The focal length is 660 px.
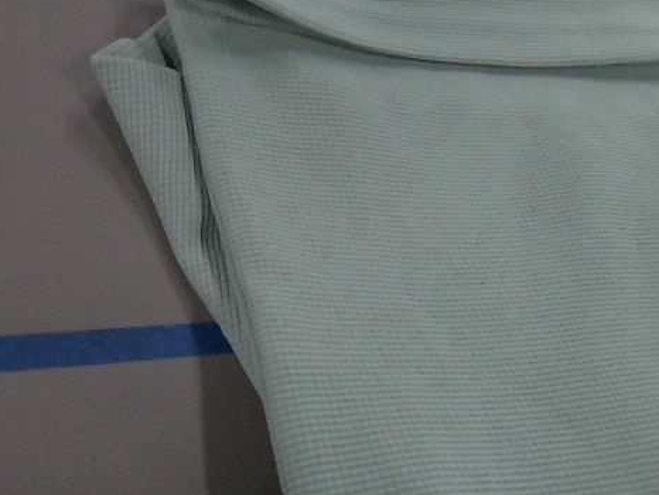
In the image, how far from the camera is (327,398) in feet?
0.569

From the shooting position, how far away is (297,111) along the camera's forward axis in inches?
9.17

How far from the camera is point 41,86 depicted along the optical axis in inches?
8.37

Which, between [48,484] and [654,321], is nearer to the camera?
[48,484]

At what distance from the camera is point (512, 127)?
258mm

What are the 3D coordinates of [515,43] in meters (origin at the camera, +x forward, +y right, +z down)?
(0.280, 0.079, -0.086)

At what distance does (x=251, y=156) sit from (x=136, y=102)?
4.0 centimetres

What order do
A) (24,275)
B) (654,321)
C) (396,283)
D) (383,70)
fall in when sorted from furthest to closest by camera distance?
(383,70)
(654,321)
(396,283)
(24,275)

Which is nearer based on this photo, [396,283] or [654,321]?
[396,283]

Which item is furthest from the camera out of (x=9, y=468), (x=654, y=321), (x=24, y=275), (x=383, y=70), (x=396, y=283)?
(x=383, y=70)

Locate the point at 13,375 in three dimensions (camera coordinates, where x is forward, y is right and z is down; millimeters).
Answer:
(173, -83, 34)

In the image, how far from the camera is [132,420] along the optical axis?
176mm

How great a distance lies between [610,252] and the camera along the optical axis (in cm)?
24.4

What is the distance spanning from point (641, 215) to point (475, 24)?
0.338ft

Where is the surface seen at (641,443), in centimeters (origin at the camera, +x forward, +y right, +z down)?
(19.8, 9.5, 6.0)

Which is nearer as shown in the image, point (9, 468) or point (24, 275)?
point (9, 468)

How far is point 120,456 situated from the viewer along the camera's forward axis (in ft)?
0.563

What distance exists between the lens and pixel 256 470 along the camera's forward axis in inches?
7.05

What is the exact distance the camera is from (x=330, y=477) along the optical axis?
16.3 centimetres

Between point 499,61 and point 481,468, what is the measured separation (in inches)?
6.65

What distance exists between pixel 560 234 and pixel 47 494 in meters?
0.186

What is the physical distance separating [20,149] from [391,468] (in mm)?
144
